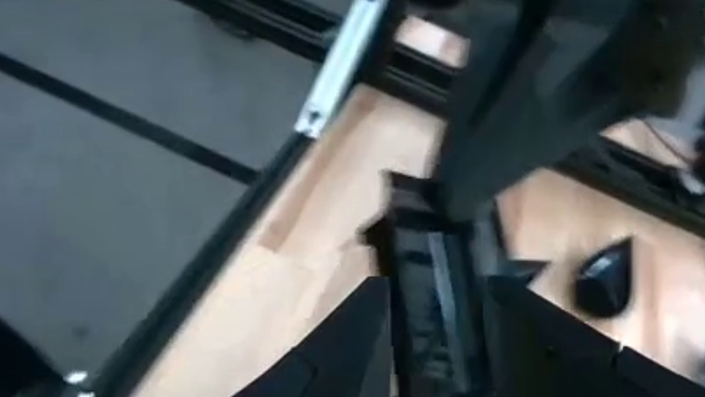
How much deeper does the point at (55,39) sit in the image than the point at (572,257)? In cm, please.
133.8 cm
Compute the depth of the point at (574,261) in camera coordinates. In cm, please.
46.0 cm
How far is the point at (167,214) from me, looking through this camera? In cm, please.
143.0 cm
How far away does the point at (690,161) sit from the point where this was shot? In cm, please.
54.1 cm
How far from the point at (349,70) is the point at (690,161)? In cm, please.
34.8 cm
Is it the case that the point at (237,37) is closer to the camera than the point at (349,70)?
no
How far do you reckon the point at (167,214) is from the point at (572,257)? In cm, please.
115.6 cm
